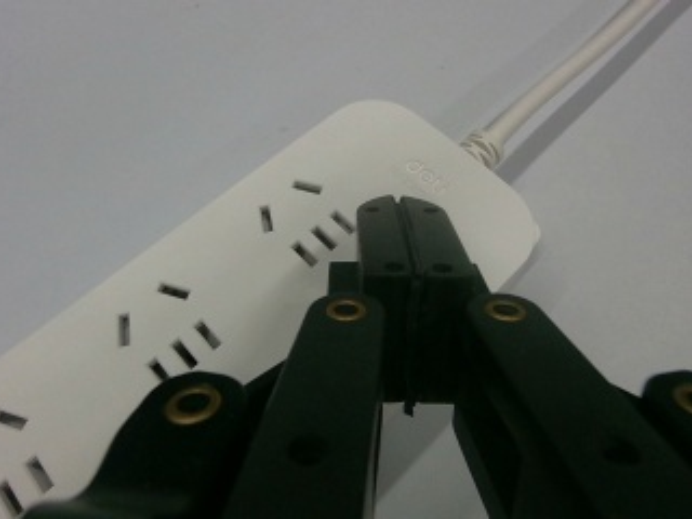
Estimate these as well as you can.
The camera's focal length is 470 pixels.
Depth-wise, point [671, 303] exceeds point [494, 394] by 7.3 centimeters.
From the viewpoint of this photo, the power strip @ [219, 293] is 11.4 centimeters away.
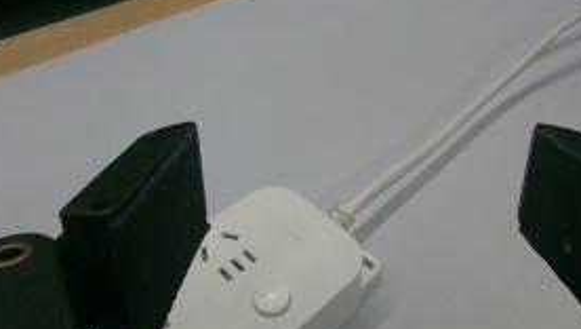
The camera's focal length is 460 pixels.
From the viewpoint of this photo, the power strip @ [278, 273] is 19.3 centimeters away.
